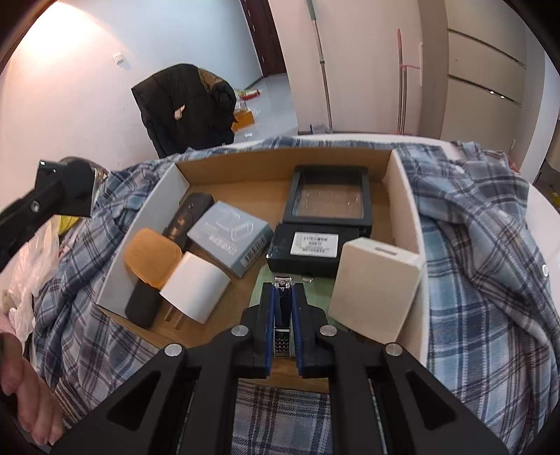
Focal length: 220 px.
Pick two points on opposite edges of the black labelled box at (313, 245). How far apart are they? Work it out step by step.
Actual span ≈ 3.7 cm
Endpoints: (312, 276), (315, 225)
Span in the image = sqrt((315 - 312)^2 + (276 - 225)^2) = 51 px
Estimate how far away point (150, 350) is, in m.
0.145
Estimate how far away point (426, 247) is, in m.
0.148
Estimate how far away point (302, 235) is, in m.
0.154
